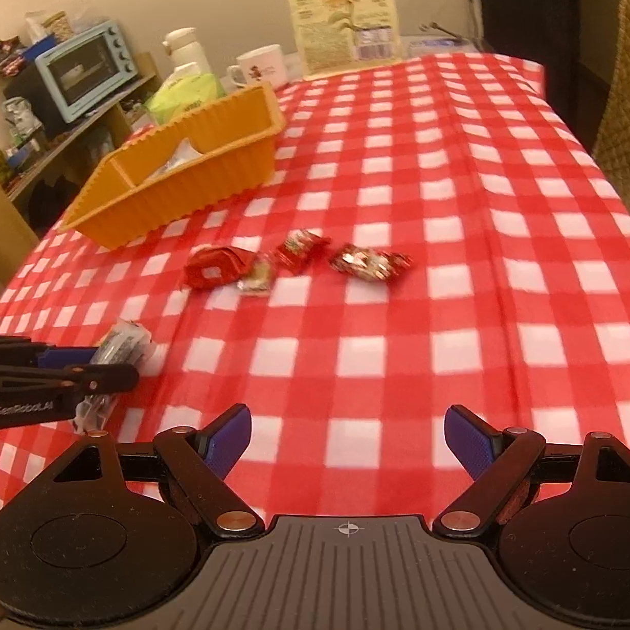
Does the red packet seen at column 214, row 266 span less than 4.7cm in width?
yes
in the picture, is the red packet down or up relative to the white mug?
down
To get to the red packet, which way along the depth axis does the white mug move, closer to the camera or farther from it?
closer
